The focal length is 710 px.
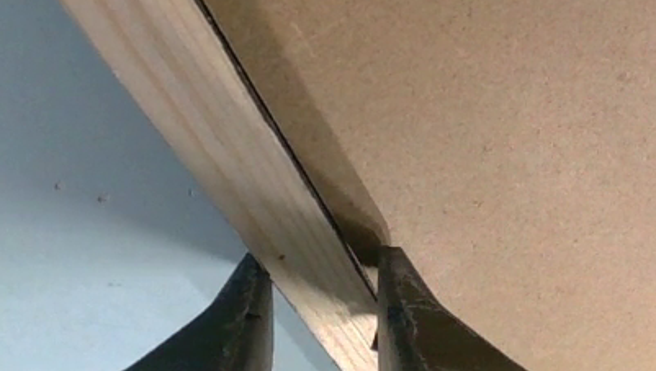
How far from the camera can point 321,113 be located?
5.21 inches

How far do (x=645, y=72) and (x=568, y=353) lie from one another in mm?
93

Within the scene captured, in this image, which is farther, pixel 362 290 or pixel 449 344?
pixel 362 290

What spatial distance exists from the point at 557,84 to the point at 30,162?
0.104 metres

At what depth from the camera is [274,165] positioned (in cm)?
12.5

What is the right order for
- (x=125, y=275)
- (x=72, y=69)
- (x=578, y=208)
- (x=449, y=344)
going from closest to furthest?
(x=449, y=344), (x=72, y=69), (x=125, y=275), (x=578, y=208)

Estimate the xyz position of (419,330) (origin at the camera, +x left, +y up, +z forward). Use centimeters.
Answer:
(-1.3, -2.0, 9.7)

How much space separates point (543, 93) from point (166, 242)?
84 mm

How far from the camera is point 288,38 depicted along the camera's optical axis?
0.398 ft

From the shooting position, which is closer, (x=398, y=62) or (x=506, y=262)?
(x=398, y=62)

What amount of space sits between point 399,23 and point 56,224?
0.245ft

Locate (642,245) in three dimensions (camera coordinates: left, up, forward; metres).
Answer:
(-0.084, -0.016, 0.186)

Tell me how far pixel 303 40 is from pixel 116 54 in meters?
0.033

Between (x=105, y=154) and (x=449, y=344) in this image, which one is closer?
(x=449, y=344)

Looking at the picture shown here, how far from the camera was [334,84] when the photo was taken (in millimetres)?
129

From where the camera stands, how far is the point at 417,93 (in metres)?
0.136

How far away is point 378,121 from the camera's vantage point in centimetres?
13.7

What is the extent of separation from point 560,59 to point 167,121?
0.080m

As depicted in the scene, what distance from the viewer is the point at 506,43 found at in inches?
5.35

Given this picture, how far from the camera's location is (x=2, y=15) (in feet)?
0.355

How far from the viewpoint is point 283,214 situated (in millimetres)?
131

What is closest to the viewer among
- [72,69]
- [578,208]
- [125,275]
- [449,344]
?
[449,344]

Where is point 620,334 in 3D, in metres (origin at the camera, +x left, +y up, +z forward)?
(-0.087, -0.044, 0.209)
